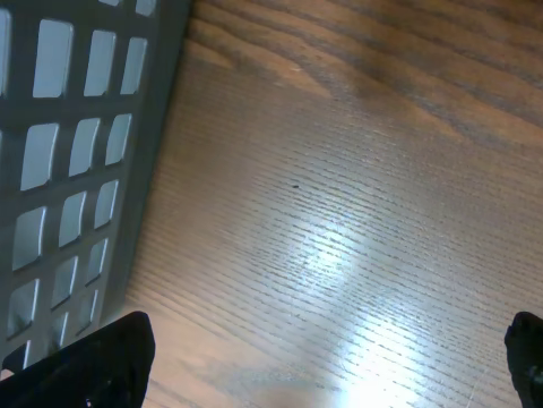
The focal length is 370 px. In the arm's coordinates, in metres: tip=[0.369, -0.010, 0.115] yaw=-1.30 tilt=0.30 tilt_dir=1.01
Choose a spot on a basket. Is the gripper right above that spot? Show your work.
Basket: pixel (63, 147)
Where the gripper would land: (369, 214)
Error right in the picture ~ -0.114 m
Error up in the picture ~ 0.043 m
Picture right, in the arm's axes = (cos(yaw), sin(yaw)) = (cos(-1.30), sin(-1.30)) = (0.267, -0.964)
Picture up, in the arm's axes = (-sin(yaw), cos(yaw)) = (0.964, 0.267)
Move = error right * picture right + error up * picture up = -0.114 * (0.267, -0.964) + 0.043 * (0.964, 0.267) = (0.011, 0.121) m
Goal = tip + move = (0.369, -0.010) + (0.011, 0.121) = (0.380, 0.111) m
Distance to move = sqrt(0.011**2 + 0.121**2) = 0.121 m
Lined up (within 0.02 m)? 0.121 >= 0.02, so no
